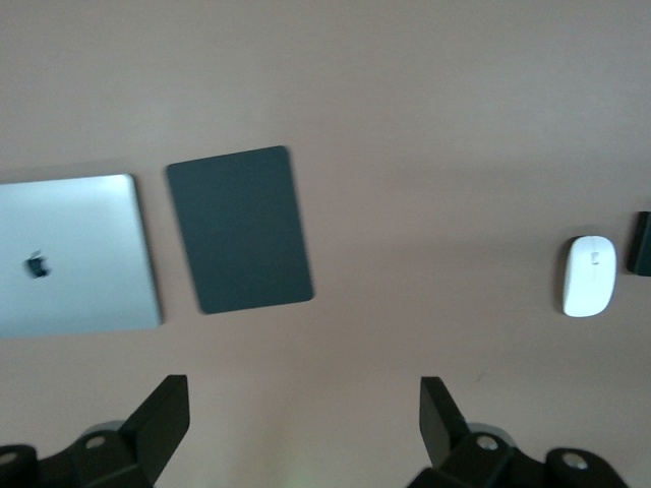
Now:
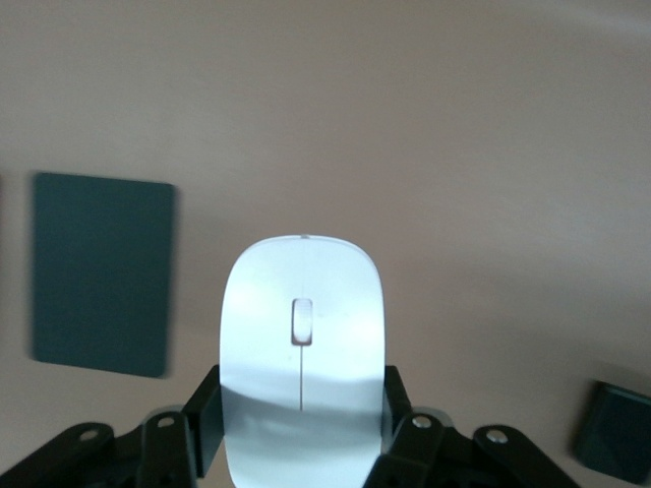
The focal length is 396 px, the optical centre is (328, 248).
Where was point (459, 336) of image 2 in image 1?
[531, 204]
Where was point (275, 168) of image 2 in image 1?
[363, 110]
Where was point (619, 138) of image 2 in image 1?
[635, 13]
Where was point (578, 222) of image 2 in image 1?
[609, 91]
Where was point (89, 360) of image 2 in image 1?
[248, 302]
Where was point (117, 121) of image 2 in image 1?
[223, 105]
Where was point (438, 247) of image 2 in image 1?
[504, 140]
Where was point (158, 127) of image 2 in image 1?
[259, 101]
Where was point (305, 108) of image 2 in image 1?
[377, 54]
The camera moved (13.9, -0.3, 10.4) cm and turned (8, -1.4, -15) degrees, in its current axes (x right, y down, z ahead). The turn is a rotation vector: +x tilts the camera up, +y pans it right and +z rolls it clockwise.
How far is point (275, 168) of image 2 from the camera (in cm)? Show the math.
Match in image 1: (363, 110)
Lens distortion: small
Corrected for the turn = (363, 110) rotated by (-8, 1.4, 15) degrees = (398, 183)
Parallax in x = 398 - 275 = 123 px
Pixels from centre = 398 - 328 = 70 px
Depth = (focal length * move right - pixels from centre * move ahead) / parallax = (396 * 13.9 - 70 * 10.4) / 123 = (5504.4 - 728) / 123 = 4776.4 / 123 = 38.8 cm
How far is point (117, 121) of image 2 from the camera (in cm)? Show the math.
Match in image 1: (223, 105)
Lens distortion: small
Corrected for the turn = (223, 105) rotated by (-8, 1.4, 15) degrees = (269, 145)
Parallax in x = 269 - 117 = 152 px
Pixels from centre = 269 - 328 = -59 px
Depth = (focal length * move right - pixels from centre * move ahead) / parallax = (396 * 13.9 - (-59) * 10.4) / 152 = (5504.4 - (-613.6)) / 152 = 6118 / 152 = 40.2 cm
